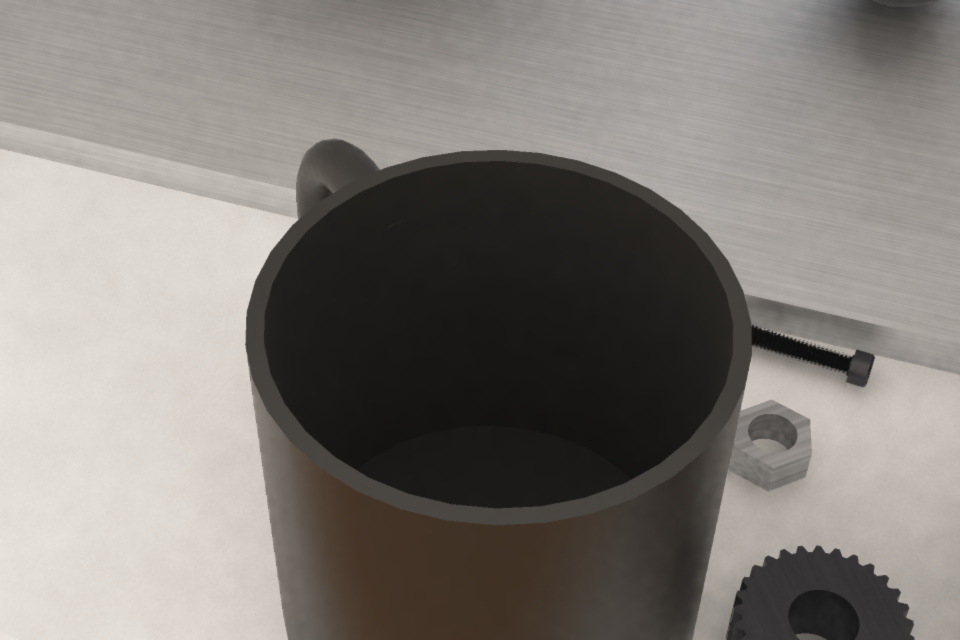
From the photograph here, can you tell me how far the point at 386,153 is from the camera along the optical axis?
39.6cm

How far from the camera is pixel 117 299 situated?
1.231 ft

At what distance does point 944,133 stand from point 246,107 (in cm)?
17.6

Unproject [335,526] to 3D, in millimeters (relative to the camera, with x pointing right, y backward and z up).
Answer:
(-23, -252, -32)

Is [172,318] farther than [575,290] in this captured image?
Yes

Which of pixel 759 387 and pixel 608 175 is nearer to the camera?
pixel 608 175

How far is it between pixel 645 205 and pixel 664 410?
0.155 feet

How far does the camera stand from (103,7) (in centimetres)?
43.5

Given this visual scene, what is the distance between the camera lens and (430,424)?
0.342 metres

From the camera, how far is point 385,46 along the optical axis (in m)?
0.425

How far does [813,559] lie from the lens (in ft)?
1.017

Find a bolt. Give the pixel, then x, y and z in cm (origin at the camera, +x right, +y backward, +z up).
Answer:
(823,357), at (7.7, -35.9, -0.8)

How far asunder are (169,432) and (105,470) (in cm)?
1.6

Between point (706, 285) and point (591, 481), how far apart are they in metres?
0.072

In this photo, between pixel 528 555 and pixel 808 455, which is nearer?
pixel 528 555

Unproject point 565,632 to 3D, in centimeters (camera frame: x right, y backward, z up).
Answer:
(1.4, -26.1, -5.1)

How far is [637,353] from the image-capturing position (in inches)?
12.23

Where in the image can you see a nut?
(776, 429)

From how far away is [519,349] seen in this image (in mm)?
327
